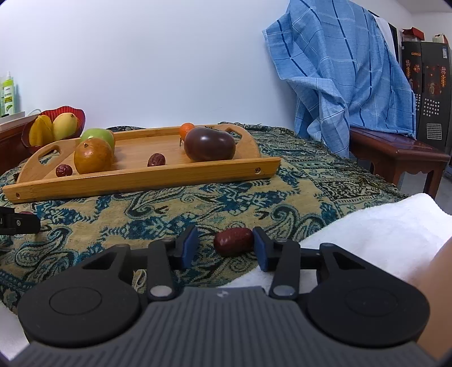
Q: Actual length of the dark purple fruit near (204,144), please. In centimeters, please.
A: Around 6 cm, longest side.
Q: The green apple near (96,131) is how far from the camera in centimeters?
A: It's roughly 26 cm from the lens.
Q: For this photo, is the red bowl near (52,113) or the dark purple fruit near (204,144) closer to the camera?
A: I'd say the dark purple fruit.
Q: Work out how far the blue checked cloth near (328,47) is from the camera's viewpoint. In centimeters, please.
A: Looks like 59 cm.
